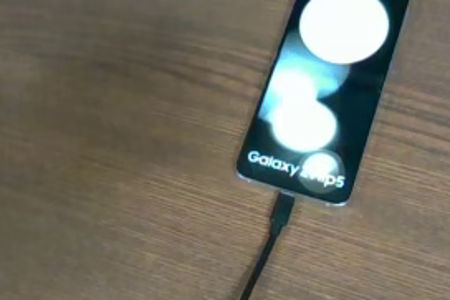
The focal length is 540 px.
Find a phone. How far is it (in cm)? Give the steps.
Position in the image: (320, 101)
Endpoints: (275, 60), (381, 93)
Size in pixels = √((381 − 275)² + (93 − 60)²) = 111 px
True size ≈ 7.0 cm
Distance from the camera = focal length × true size ÷ size in pixels = 540 × 7.0 ÷ 111 = 34.1 cm
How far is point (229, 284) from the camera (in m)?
0.318
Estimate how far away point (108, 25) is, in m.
0.387
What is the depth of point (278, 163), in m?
0.332
